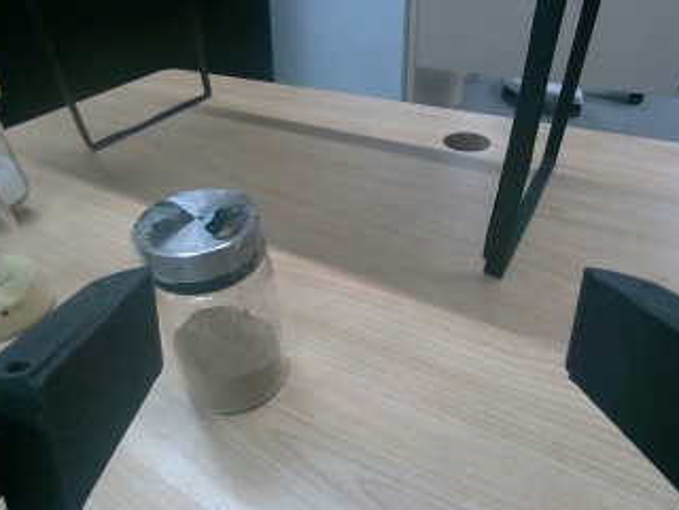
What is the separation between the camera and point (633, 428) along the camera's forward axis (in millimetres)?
81

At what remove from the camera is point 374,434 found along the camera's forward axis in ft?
0.884

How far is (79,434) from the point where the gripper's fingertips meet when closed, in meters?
0.067

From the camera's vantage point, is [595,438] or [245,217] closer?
[245,217]

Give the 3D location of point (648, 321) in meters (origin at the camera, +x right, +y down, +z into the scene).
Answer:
(0.050, 0.011, 0.076)

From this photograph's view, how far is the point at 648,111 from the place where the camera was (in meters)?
2.110

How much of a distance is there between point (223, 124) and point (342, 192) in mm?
288

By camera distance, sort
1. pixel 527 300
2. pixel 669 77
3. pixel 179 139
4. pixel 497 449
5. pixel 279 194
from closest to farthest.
pixel 497 449, pixel 527 300, pixel 279 194, pixel 179 139, pixel 669 77

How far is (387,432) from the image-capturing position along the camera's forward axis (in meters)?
0.270

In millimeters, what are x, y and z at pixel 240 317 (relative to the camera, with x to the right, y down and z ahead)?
(-49, 31, 226)

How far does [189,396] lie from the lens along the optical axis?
294mm

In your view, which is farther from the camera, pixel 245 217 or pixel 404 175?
pixel 404 175

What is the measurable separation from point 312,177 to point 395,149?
120mm

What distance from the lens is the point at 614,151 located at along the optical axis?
1.805 feet

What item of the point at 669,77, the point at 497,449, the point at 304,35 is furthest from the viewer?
the point at 304,35

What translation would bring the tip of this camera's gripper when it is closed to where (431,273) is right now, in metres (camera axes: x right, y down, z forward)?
(0.072, 0.008, 0.277)

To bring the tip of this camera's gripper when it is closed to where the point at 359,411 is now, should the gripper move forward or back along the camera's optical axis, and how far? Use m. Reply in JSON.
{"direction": "forward", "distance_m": 0.170}

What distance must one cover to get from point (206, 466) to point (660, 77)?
165.3cm

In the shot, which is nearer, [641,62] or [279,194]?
[279,194]

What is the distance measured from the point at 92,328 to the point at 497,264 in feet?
1.141

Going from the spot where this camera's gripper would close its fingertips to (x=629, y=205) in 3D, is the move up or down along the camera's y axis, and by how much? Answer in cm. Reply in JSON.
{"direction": "up", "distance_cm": 5.5}

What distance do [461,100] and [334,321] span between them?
2.242 m

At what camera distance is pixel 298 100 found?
0.758m

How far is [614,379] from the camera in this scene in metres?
0.084

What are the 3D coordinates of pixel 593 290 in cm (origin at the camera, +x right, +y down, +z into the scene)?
(4.7, 0.7, 8.8)

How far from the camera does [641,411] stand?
0.079m

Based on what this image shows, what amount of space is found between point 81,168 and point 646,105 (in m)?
2.422
